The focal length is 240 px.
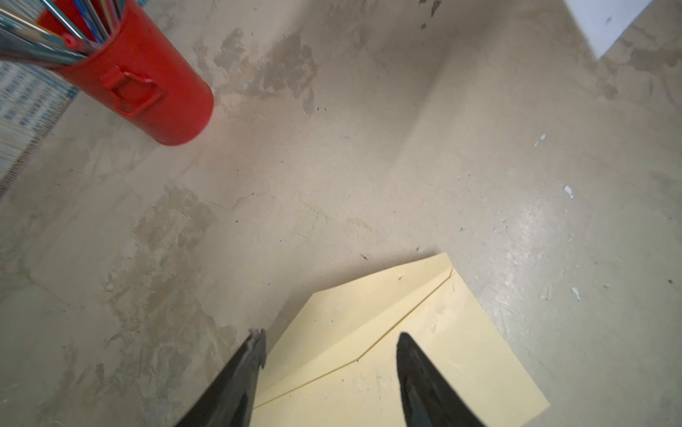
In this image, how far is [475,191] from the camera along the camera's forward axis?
0.725 ft

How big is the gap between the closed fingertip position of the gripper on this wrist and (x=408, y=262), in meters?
0.139

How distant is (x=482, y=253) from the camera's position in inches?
8.18

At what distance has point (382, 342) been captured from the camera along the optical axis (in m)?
0.201

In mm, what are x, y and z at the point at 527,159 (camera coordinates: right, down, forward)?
(183, -41, 221)

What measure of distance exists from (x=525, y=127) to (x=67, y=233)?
1.678 feet

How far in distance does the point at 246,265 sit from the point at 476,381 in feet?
0.710

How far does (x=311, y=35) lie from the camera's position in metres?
0.294

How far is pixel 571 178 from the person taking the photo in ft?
0.693

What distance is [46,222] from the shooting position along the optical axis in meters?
0.291

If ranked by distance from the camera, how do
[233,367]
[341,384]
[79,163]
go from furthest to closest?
[79,163] > [341,384] > [233,367]

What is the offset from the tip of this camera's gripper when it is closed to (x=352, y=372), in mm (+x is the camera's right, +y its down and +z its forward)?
(19, 79, 105)

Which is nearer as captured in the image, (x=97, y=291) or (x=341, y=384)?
(x=341, y=384)

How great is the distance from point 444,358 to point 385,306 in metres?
0.058

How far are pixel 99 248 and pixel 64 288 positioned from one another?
5.4 centimetres

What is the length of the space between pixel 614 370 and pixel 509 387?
0.075m

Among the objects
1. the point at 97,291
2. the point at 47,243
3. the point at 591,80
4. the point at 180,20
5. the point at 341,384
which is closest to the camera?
the point at 341,384

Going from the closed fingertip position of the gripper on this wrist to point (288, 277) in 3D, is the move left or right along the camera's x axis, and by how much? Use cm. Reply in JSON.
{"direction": "left", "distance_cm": 4.0}

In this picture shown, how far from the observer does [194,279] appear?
0.797ft

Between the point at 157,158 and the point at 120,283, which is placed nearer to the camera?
the point at 120,283

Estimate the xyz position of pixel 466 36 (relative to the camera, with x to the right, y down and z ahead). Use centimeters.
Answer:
(14.9, -17.3, 26.0)

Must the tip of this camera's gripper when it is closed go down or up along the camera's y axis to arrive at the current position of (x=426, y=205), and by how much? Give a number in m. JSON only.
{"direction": "up", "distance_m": 0.051}

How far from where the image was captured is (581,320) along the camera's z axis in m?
0.186

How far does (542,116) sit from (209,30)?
1.330ft

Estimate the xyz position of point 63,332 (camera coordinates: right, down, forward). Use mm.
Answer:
(-283, 125, 253)

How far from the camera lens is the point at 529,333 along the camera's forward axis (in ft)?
0.620

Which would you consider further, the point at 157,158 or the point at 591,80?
the point at 157,158
